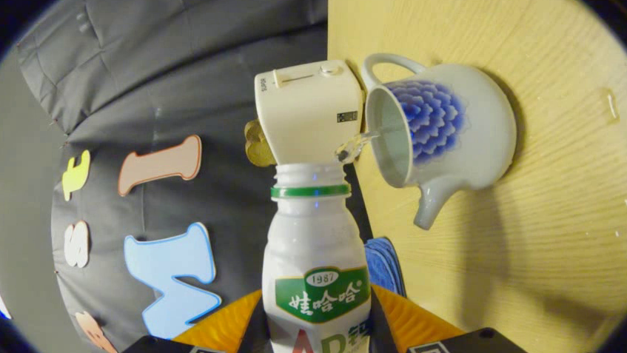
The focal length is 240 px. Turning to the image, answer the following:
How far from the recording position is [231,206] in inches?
21.27

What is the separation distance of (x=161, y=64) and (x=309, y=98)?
0.673 meters

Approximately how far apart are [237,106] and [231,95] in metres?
0.054

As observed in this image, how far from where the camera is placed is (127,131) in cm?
62.2

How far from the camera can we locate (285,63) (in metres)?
0.687

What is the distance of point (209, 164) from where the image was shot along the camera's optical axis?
1.889 ft

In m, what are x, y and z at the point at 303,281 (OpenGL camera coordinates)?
(-0.004, -0.050, -0.090)

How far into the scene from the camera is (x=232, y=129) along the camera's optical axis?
2.018 ft

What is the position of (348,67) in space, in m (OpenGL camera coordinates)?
(0.059, 0.212, -0.363)

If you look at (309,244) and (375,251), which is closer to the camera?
(309,244)

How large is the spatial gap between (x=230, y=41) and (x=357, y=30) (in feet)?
1.738

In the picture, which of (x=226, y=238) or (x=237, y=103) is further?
(x=237, y=103)

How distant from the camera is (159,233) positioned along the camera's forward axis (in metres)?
0.505

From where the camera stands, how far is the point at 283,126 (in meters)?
0.352

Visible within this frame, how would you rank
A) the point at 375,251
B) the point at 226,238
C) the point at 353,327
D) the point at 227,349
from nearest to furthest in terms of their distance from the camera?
1. the point at 227,349
2. the point at 353,327
3. the point at 375,251
4. the point at 226,238

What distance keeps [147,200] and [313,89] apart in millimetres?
541

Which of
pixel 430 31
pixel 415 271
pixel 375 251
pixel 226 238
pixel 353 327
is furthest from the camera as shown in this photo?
pixel 226 238

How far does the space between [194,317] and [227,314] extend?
530 mm

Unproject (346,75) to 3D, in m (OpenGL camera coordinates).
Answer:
(0.053, 0.183, -0.345)

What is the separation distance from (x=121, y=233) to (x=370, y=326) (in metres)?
0.722

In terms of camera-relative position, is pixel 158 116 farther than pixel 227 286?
Yes

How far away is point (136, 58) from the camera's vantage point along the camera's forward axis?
54.8cm

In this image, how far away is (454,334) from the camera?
2.57 inches
